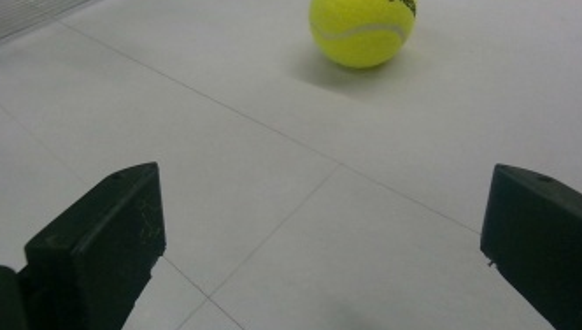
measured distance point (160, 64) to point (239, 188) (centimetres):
14.8
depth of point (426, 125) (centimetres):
21.4
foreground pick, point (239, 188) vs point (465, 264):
point (465, 264)
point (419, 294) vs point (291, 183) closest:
point (419, 294)
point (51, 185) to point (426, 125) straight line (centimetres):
21.3
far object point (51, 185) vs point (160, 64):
point (160, 64)
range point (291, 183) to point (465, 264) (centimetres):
8.7
